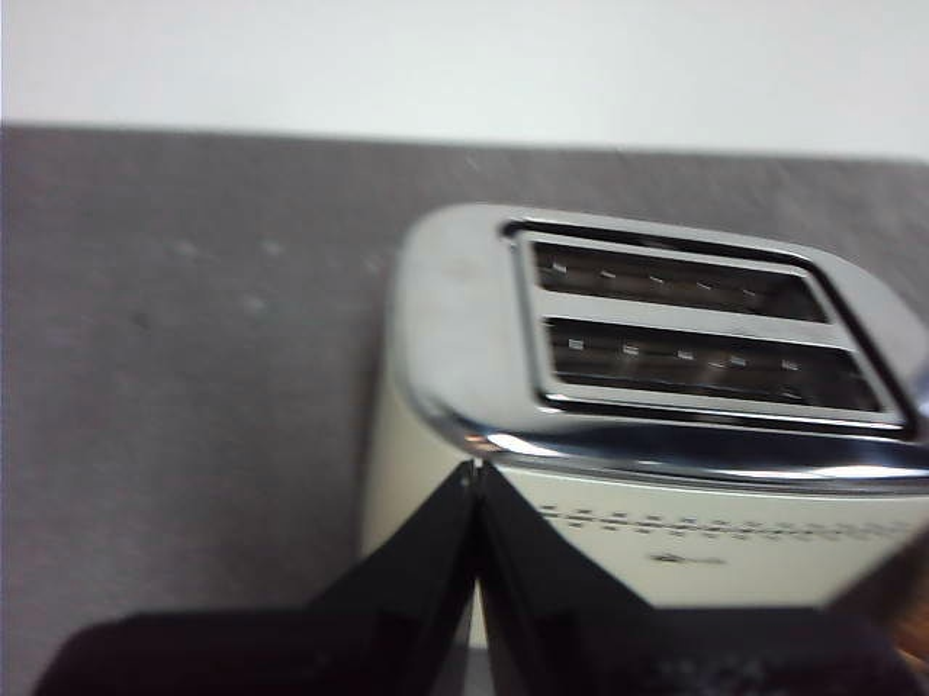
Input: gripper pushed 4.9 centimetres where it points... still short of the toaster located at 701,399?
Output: yes
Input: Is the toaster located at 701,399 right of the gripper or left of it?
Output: right
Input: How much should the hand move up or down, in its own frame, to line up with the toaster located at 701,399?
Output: down: 2.9 centimetres
